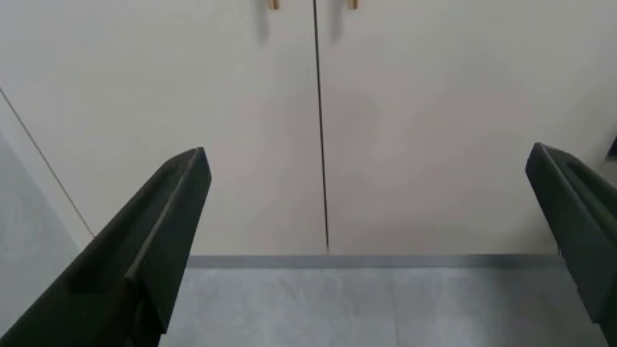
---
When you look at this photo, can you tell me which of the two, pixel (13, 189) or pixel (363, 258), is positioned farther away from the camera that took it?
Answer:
Pixel (363, 258).
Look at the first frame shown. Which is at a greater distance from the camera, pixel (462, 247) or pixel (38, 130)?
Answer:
Pixel (462, 247).
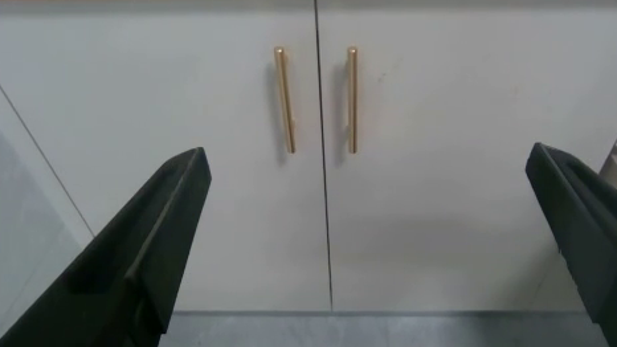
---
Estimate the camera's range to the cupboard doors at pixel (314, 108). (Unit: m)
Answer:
0.572m.
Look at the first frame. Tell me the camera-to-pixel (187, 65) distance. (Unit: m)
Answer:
0.544m.
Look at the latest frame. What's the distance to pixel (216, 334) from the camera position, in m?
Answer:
1.044m.
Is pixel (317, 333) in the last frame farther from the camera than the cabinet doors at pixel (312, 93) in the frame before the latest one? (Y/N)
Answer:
Y.
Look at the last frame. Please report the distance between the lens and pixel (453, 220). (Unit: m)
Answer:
0.714m.
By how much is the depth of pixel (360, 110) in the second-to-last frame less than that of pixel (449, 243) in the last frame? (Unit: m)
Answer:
0.178m.
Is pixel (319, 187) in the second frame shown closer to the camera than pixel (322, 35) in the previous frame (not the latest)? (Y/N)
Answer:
N.
